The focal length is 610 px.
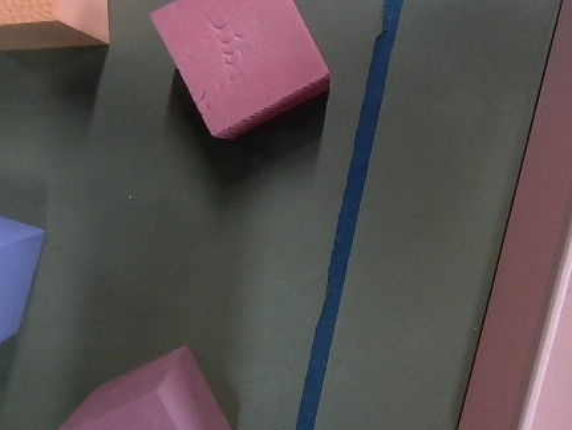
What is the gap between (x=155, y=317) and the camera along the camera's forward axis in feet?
1.092

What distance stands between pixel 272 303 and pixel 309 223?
4.7cm

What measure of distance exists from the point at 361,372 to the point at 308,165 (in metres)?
0.114

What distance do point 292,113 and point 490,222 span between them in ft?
0.384

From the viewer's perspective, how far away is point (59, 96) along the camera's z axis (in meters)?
0.320

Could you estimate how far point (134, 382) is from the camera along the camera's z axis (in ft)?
1.025

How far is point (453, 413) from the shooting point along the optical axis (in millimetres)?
329

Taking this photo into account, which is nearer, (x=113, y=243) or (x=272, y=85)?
(x=272, y=85)

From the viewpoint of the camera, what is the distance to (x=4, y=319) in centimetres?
31.7

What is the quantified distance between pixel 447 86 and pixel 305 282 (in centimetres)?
12.5

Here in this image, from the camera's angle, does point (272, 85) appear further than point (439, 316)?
No

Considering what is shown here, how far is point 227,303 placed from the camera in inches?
12.96

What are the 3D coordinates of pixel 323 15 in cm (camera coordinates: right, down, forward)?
(1.9, -10.1, 30.5)

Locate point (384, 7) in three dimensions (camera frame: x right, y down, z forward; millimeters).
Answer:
(50, -105, 302)

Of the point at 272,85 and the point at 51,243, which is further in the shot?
the point at 51,243

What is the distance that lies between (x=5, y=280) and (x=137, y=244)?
63mm

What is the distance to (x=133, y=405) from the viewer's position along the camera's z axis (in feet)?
0.932

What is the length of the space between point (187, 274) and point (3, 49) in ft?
0.490

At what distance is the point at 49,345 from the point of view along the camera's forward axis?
1.112 ft

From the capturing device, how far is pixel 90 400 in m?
0.324

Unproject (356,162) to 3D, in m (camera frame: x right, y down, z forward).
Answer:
(0.036, -0.027, 0.313)
